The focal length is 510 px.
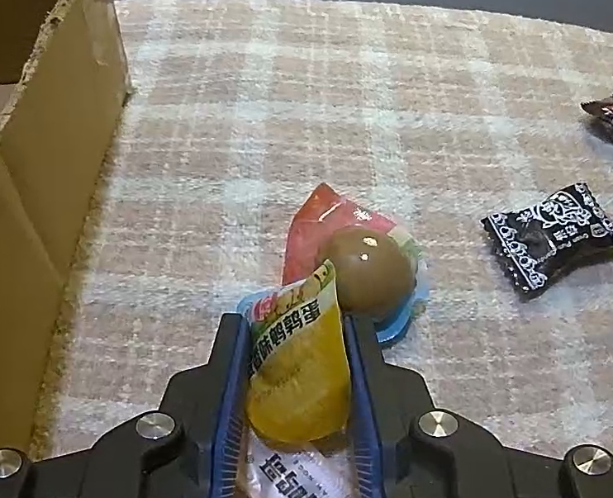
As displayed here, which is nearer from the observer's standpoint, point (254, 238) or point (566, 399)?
point (566, 399)

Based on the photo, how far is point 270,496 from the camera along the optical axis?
110mm

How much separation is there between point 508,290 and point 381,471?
0.091 meters

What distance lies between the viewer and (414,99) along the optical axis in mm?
193

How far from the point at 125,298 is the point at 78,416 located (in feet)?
0.122

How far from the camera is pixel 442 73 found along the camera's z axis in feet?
0.669

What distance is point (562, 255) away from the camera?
0.146m

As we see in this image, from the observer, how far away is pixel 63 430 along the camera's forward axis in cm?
11.5

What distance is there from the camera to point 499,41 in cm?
22.3

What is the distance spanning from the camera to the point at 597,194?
0.559 feet

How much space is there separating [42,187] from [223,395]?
66 millimetres

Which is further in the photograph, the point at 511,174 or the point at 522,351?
the point at 511,174

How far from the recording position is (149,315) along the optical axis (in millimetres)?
136

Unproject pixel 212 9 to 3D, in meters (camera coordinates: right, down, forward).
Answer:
(-0.045, -0.115, 0.223)

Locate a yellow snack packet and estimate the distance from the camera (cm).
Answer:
[296, 377], 10.9 cm

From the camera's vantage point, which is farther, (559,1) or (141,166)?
(559,1)

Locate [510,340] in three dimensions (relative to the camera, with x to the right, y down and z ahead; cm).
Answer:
(5.9, 2.7, 13.7)

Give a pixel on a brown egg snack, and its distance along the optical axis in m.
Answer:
(373, 269), 0.130 m

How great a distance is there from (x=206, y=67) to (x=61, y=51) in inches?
3.67

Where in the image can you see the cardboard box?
(41, 227)
